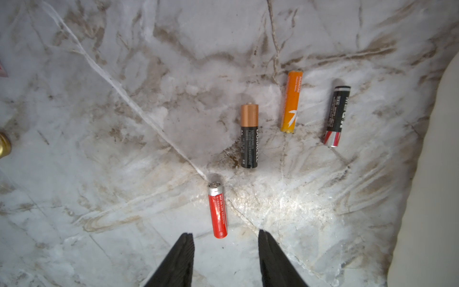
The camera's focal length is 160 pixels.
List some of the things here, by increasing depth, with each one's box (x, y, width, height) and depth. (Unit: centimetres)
1. black and red battery: [324, 86, 27, 61], 11.8 cm
2. orange battery: [281, 71, 22, 62], 12.0 cm
3. black and copper battery: [241, 103, 17, 65], 12.7 cm
4. red battery: [208, 182, 20, 57], 14.6 cm

